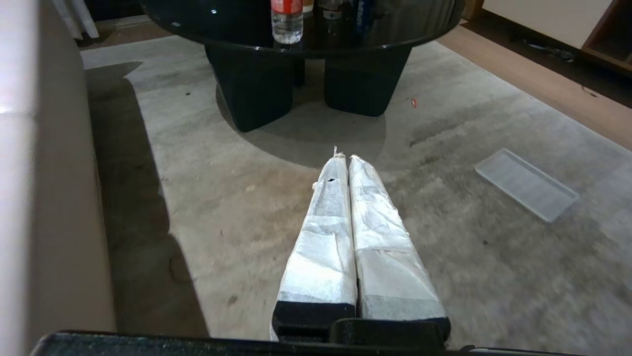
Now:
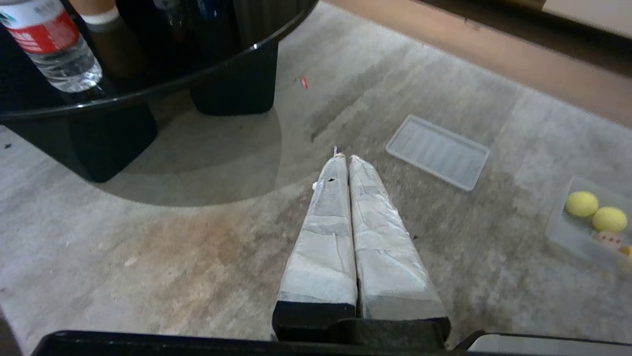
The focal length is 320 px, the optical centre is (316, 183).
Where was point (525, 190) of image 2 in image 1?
[610, 239]
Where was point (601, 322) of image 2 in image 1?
out of view
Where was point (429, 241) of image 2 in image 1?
[497, 249]
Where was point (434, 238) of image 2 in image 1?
[503, 248]
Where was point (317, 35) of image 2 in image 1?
[433, 71]
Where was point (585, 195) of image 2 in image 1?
out of view
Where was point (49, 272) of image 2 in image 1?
[196, 177]
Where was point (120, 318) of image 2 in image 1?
[235, 221]
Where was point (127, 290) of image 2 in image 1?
[244, 205]
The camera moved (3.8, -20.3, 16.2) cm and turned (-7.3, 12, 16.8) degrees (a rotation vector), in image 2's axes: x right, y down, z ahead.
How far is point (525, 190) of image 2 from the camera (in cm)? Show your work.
Same point in image 1: (610, 239)
Lens distortion: small
Corrected for the turn = (610, 239) rotated by (7.3, -12, -16.8) degrees = (504, 127)
Disparity in y = 127 - 190 = -63 px
Pixels from centre = 127 - 183 = -56 px
Depth = (focal length × move down - pixels from centre × move ahead) / disparity = (320 × (-20.3) - (-56) × 16.2) / (-63) = (-6496 - (-907.2)) / (-63) = -5588.8 / (-63) = 88.7 cm
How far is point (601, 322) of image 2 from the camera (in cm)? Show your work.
Same point in image 1: out of view, so can't triangulate
Depth by eye ≈ 69.4 cm
